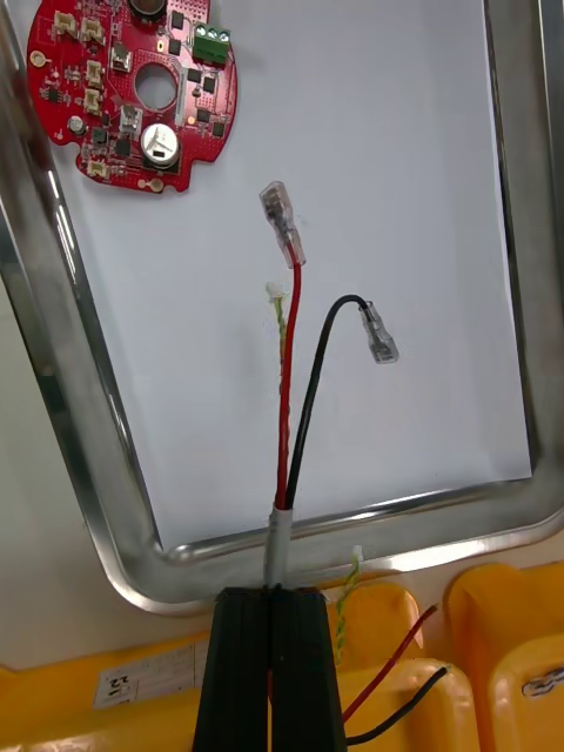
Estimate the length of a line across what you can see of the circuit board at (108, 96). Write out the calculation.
Physical size ≈ 9.0 cm
Edges: (32, 96), (236, 96)
Size in pixels = 236 - 32 = 204 px
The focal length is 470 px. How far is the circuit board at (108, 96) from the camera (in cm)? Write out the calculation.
Distance = focal length * physical size / size in pixels = 470 * 9.0 / 204 = 20.7 cm
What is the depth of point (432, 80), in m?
0.215
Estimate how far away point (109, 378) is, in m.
0.243
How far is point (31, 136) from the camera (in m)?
0.212
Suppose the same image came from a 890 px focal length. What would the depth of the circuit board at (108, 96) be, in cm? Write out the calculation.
Distance = focal length * physical size / size in pixels = 890 * 9.0 / 204 = 39.3 cm
